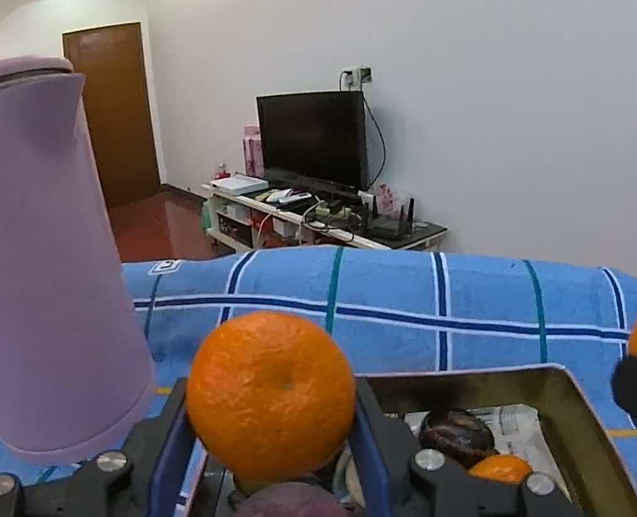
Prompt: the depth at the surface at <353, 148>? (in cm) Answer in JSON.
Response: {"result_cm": 163.5}

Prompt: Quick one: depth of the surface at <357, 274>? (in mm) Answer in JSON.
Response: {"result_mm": 285}

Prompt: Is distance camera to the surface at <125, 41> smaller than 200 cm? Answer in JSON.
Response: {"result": false}

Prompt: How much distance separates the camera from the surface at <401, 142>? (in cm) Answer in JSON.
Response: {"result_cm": 159.2}

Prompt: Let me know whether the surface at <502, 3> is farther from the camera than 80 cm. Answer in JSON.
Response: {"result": true}

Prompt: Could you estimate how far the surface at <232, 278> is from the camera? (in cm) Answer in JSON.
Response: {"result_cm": 29.4}

